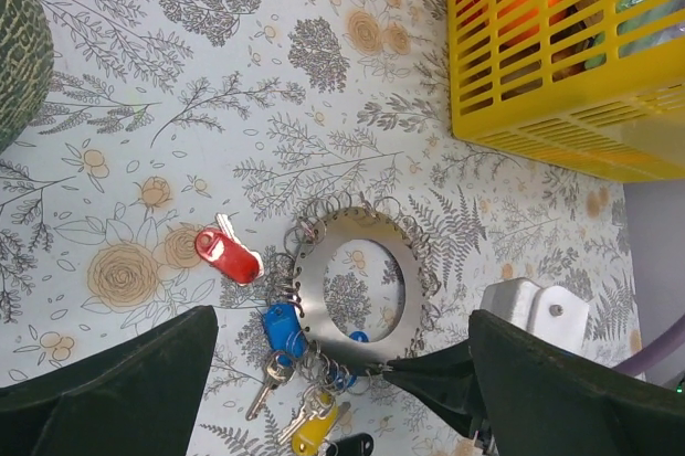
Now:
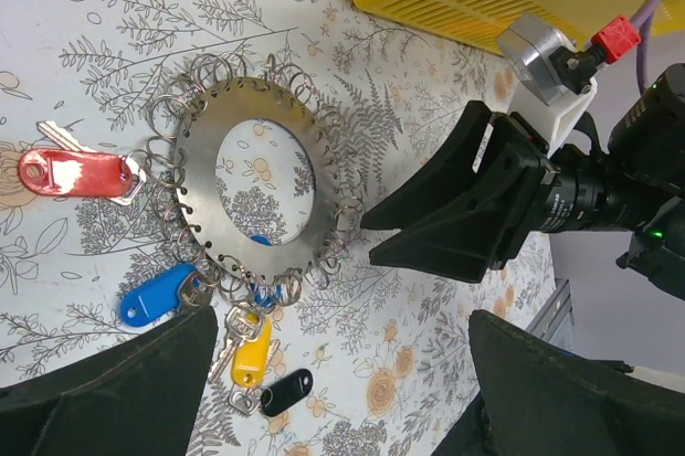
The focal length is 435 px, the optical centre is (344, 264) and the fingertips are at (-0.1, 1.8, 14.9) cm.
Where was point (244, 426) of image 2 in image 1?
out of view
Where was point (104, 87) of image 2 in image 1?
[256, 191]
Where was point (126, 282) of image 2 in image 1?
[243, 332]
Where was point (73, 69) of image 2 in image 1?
[240, 178]
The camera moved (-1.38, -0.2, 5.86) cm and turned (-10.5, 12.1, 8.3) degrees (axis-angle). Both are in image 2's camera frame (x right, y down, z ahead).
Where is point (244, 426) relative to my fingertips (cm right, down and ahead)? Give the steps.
Match in image 1: out of view, so can't triangulate
Estimated depth: about 28.2 cm
Right of the camera = (x - centre x) * depth / focal length = (244 - 344) * 28.2 / 435 = -6.5 cm
Down from the camera = (y - centre y) * depth / focal length = (426 - 264) * 28.2 / 435 = 10.5 cm
Offset = (right, down, depth) - fingertips = (-6.5, 10.5, 28.2) - (-0.1, 1.8, 14.9) = (-6.4, 8.7, 13.3) cm
Between the fingers? no
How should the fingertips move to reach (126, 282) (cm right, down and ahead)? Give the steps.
Match in image 1: (243, 332)
Lens distortion: small, but there's too little parallax to triangulate reliably
Estimated depth: about 22.9 cm
Right of the camera = (x - centre x) * depth / focal length = (126 - 344) * 22.9 / 435 = -11.5 cm
Down from the camera = (y - centre y) * depth / focal length = (282 - 264) * 22.9 / 435 = 0.9 cm
Offset = (right, down, depth) - fingertips = (-11.5, 0.9, 22.9) - (-0.1, 1.8, 14.9) = (-11.4, -0.9, 8.0) cm
Between the fingers? no
